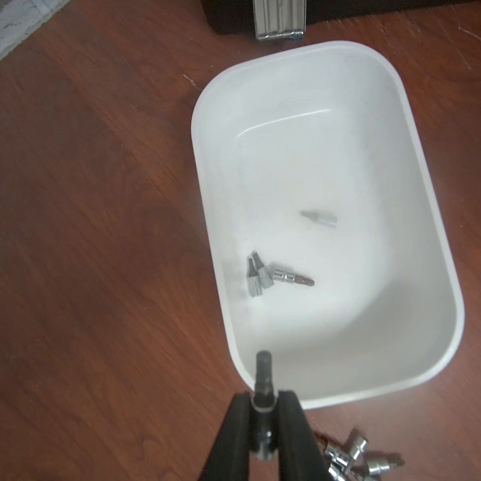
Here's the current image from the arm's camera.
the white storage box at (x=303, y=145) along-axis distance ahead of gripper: 0.223 m
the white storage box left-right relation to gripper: Right
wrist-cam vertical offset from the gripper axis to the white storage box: 0.049 m up
